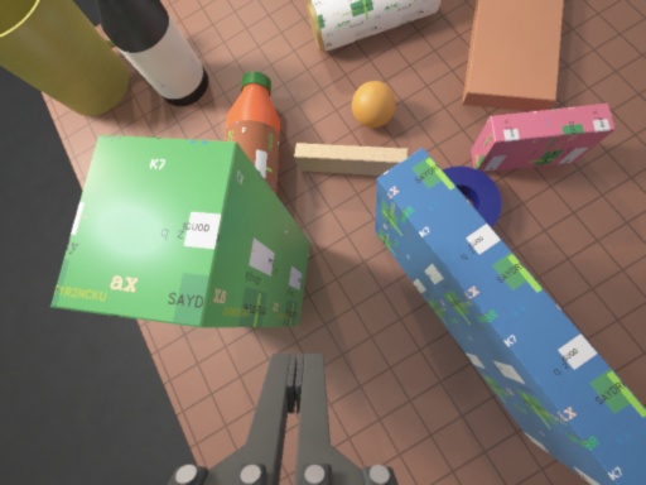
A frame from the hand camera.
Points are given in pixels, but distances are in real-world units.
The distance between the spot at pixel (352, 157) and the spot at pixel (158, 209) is 210mm.
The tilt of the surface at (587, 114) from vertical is 90°.
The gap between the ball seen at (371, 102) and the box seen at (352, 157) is 30mm.
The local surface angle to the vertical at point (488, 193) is 90°.
